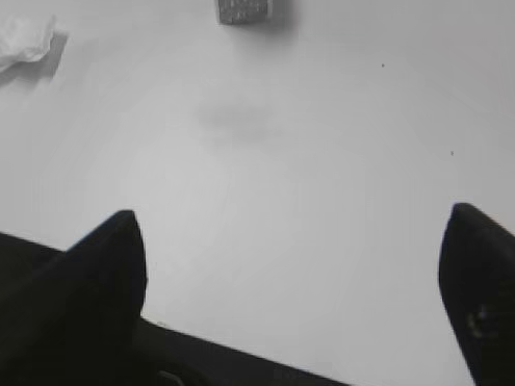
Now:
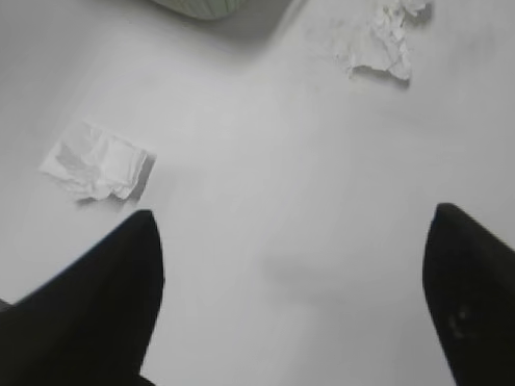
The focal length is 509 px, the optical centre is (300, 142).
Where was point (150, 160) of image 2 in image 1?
[62, 36]
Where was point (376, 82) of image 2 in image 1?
out of view
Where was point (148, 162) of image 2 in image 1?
[60, 38]
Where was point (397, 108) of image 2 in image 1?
out of view
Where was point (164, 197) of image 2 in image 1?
[81, 68]
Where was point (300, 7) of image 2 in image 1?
out of view
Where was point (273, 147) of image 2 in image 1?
[189, 8]
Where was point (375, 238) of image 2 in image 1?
[307, 70]
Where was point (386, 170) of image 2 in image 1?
[305, 11]
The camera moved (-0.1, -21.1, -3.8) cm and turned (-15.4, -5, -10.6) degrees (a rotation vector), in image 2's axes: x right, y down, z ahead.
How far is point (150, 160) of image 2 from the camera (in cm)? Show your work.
In image 1: (62, 36)
Lens distortion: small
Without the rotation = (62, 36) rotated by (15.4, 5, 10.6) degrees = (130, -155)
Shift in y = -155 - 160 = -315 px
Pixels from centre = -155 - 142 = -297 px
Depth = (focal length · move down - pixels from centre · move ahead) / shift = (509 · (-21.1) - (-297) · (-3.8)) / (-315) = (-10739.9 - 1128.6) / (-315) = -11868.5 / (-315) = 37.7 cm
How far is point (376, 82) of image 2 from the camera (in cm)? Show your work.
In image 1: out of view, so can't triangulate
Estimated depth ≈ 38.6 cm
